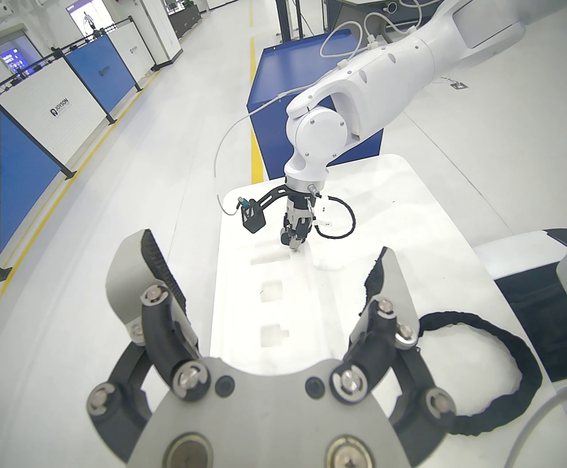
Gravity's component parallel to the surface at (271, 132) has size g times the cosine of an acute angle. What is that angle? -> 2°
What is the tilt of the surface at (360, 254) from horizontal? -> 0°
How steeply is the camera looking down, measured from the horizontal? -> 51°
